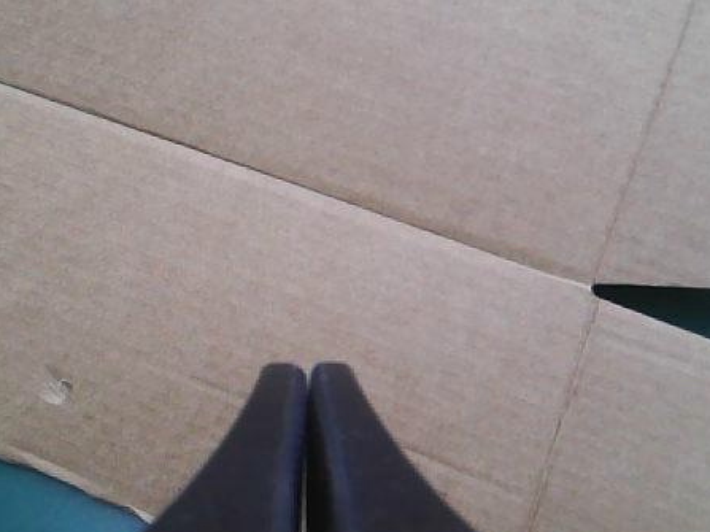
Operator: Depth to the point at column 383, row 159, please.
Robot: The depth is 25.1 centimeters.
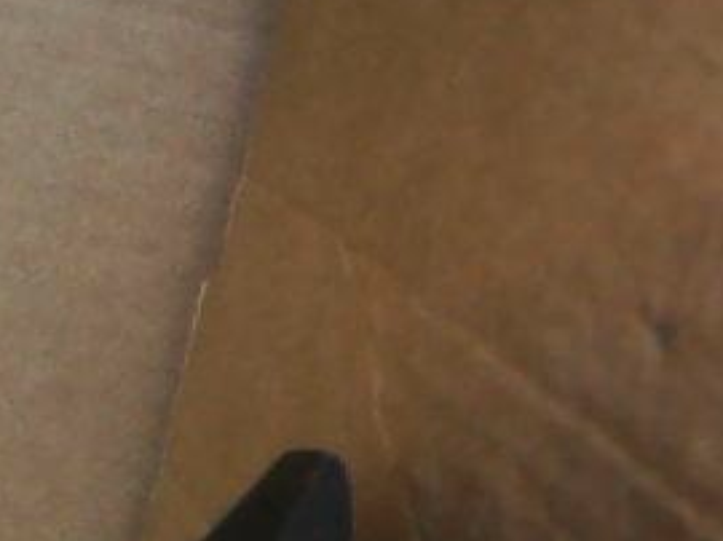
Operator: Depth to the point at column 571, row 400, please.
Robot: The depth is 9.9 centimeters.
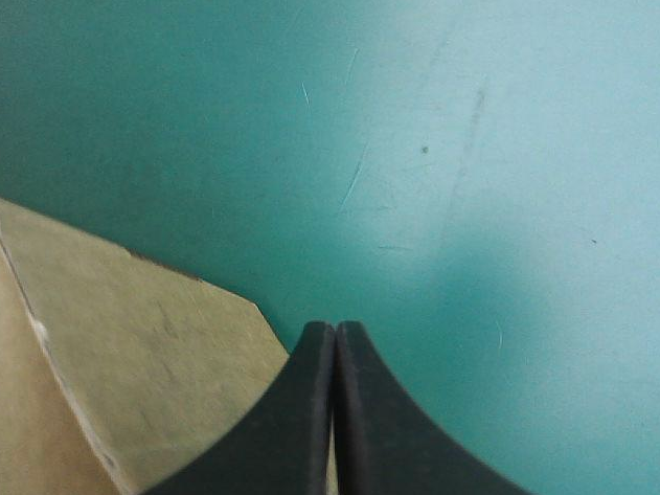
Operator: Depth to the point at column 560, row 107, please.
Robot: The depth is 24.9 centimeters.
